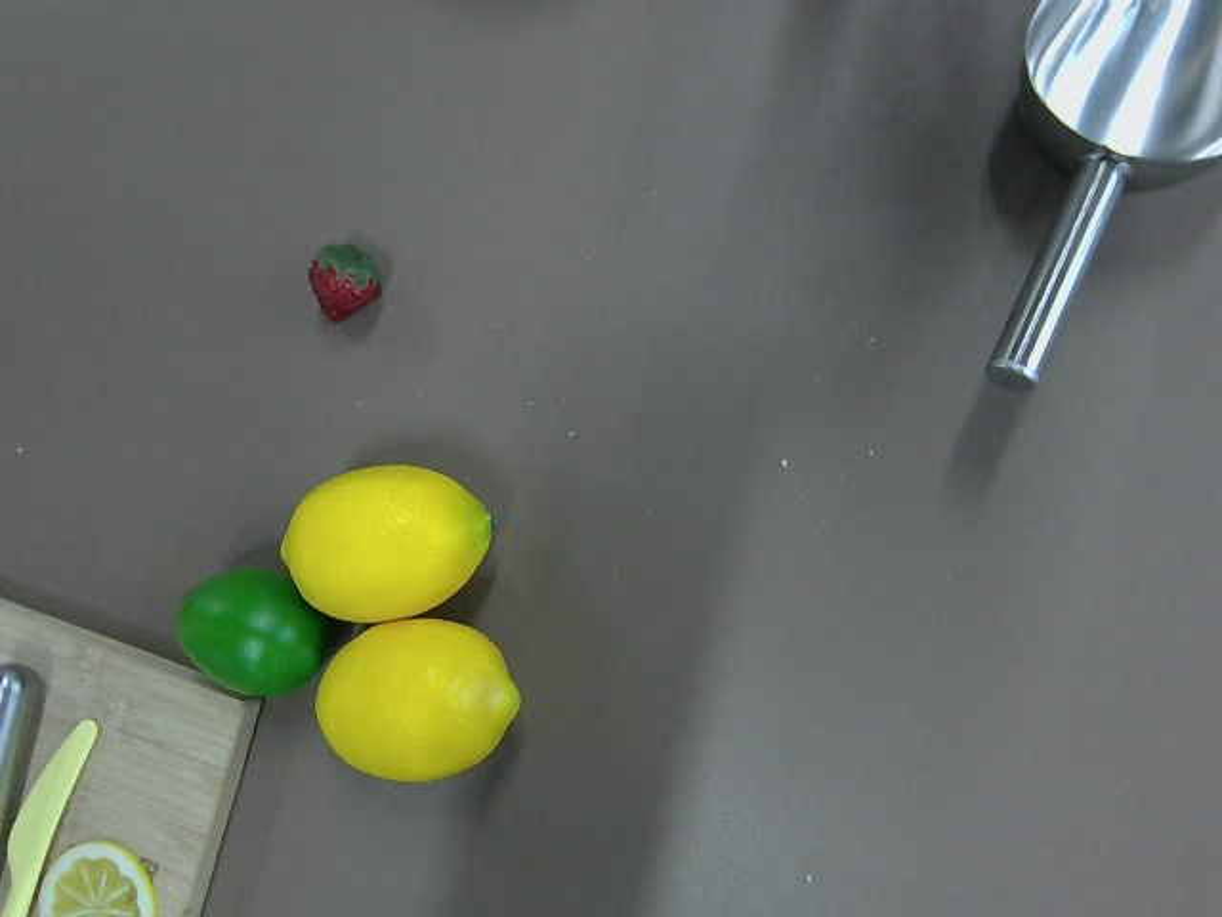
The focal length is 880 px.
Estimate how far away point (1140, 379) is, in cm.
36.6
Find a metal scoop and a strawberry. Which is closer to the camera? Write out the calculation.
Metal scoop: pixel (1121, 86), depth ≈ 35.6 cm
Strawberry: pixel (346, 285), depth ≈ 40.7 cm
Depths: 35.6 < 40.7
Closer to the camera: metal scoop
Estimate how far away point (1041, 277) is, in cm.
32.8
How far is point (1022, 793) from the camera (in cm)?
36.0
